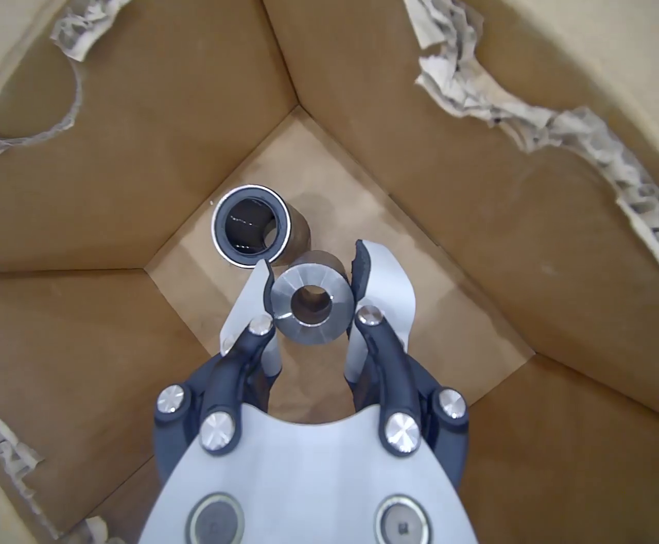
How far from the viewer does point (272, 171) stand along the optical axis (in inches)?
8.63

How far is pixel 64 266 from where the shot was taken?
16.6 centimetres

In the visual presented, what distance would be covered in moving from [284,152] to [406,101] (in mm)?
144

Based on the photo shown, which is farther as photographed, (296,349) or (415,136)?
(296,349)

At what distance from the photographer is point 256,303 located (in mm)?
94

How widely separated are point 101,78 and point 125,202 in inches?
3.30

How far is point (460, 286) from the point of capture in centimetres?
19.2

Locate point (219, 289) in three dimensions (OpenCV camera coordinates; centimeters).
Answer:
(-9.1, 2.4, 22.7)

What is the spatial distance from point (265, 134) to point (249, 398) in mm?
214

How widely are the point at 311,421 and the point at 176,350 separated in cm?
13.0

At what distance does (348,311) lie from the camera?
0.10 meters

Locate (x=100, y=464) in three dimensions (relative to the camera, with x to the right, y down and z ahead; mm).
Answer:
(-108, 100, 111)

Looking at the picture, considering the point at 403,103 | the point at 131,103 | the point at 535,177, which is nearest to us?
the point at 535,177

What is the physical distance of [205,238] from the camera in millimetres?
229

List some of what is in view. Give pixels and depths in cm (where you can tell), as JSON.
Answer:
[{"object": "steel sleeve", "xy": [314, 308]}, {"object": "torn paper edging", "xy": [516, 118], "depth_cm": 6.0}]

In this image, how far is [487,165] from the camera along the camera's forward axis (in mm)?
83

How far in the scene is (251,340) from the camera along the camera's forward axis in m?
0.08
